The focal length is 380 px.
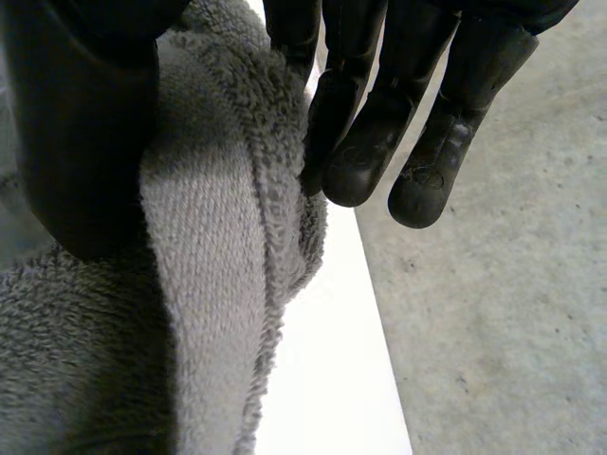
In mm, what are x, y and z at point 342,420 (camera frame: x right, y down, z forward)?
(53, 245, 465)

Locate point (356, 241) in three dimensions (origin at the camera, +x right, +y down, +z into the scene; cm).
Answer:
(9.8, 3.0, 65.7)

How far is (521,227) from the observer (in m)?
0.60

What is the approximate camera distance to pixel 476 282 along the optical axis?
0.61 metres

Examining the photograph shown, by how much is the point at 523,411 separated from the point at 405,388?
0.18 meters

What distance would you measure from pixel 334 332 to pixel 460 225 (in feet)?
0.97

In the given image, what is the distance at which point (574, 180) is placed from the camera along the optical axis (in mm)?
575

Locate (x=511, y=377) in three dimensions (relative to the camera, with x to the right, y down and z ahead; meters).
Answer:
(0.331, 0.240, 0.578)

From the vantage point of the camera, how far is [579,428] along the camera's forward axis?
539 millimetres

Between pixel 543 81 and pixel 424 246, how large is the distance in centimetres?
33.2

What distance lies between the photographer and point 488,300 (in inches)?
23.75

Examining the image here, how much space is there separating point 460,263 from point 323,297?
0.864 ft

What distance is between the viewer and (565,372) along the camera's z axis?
1.813 feet

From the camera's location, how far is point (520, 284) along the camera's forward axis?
0.59m

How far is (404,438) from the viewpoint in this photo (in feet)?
2.00

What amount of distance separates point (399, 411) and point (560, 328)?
0.929 ft

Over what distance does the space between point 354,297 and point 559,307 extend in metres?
0.31

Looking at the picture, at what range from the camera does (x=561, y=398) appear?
551 millimetres
